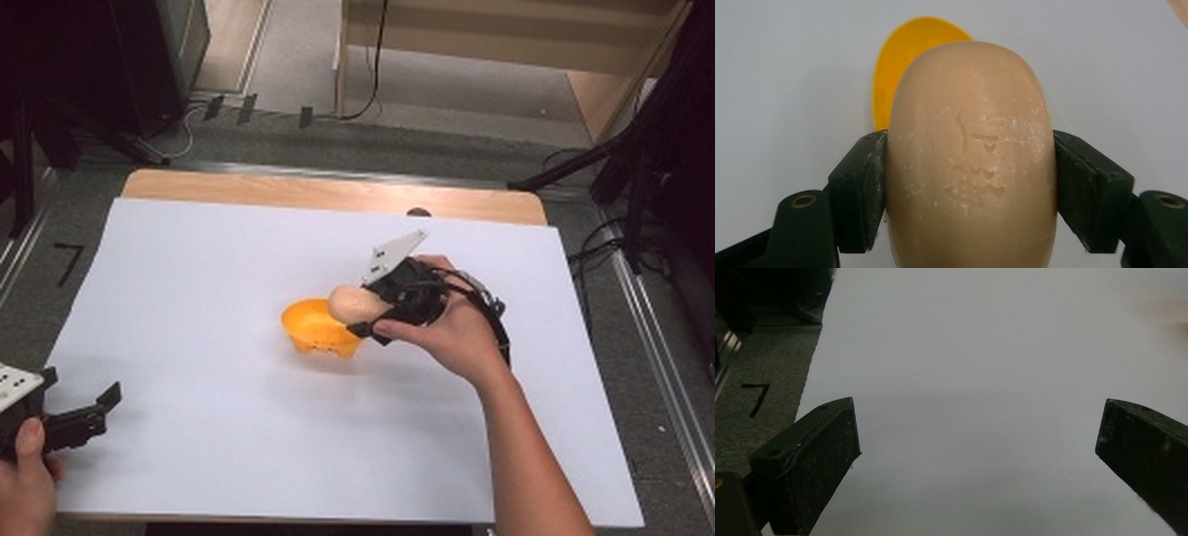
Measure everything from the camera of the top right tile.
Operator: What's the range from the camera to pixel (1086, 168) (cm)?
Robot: 7 centimetres.
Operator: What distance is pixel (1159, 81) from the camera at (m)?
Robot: 0.23 metres.
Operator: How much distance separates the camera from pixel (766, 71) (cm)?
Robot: 21 centimetres.
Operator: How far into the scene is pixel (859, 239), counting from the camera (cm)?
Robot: 7 centimetres.
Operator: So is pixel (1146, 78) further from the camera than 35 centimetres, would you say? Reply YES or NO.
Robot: NO.
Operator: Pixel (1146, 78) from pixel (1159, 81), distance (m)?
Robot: 0.01 metres.
